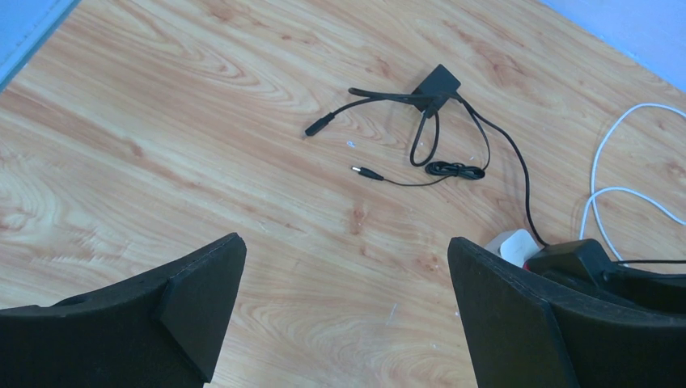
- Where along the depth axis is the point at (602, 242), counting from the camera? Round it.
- 43cm
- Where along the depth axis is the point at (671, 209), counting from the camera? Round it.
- 48cm
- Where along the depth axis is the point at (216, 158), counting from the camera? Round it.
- 32cm
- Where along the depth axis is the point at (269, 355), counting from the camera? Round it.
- 30cm
